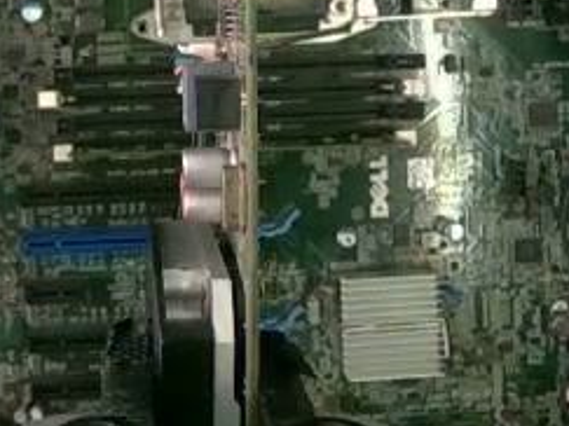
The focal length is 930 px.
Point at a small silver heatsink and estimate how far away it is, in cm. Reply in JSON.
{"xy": [387, 324], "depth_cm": 38.6}
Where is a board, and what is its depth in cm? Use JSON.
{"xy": [469, 146], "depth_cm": 39.1}
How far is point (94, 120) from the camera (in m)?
0.382
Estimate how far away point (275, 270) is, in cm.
39.0
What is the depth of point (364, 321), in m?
0.386
